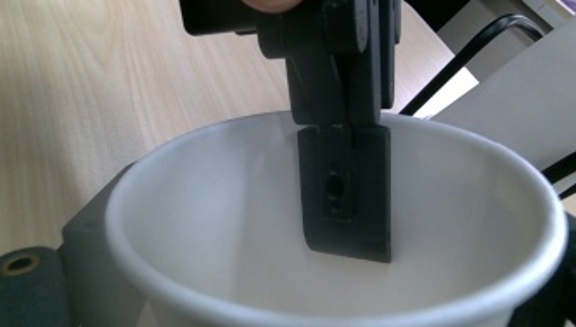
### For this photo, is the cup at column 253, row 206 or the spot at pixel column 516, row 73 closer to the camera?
The cup at column 253, row 206

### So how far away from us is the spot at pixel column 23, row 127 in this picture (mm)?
162 mm

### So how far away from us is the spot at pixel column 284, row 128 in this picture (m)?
0.11 m

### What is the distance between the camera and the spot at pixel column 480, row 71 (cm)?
159 cm

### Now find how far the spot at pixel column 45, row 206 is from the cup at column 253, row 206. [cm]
10 cm

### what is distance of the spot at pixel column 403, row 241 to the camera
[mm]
92 mm

